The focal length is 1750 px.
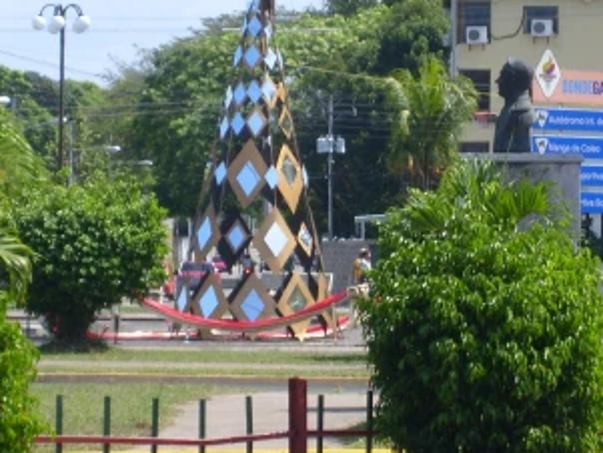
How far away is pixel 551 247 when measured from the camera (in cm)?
854

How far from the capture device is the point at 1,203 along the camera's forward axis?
2344 cm

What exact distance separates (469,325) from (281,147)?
2084 centimetres

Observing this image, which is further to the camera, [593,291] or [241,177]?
[241,177]

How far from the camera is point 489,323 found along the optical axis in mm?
8106

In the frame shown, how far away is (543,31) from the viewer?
63079mm

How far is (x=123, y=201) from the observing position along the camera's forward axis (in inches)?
1037

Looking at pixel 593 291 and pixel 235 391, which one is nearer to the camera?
pixel 593 291

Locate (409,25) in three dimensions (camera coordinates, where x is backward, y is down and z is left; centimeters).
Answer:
(-6896, -798, -429)

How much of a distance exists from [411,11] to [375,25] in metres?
4.00

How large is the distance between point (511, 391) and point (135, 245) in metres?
17.6

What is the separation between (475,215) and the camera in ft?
28.5

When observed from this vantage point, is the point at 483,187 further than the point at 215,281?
No

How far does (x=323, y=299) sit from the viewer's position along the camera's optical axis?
2965cm

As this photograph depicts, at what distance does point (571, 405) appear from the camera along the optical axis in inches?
324

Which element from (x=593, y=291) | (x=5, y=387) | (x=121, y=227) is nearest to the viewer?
(x=5, y=387)

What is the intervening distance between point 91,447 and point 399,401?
261 inches

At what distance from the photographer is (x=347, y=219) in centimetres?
6886

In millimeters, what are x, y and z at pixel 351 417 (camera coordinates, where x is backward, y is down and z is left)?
(-16299, 1763, -464)

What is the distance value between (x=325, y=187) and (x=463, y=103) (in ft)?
43.1

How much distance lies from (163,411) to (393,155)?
133ft

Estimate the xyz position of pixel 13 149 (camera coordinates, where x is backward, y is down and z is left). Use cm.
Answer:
(-2196, -97, 362)

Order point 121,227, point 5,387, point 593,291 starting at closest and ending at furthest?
point 5,387 → point 593,291 → point 121,227
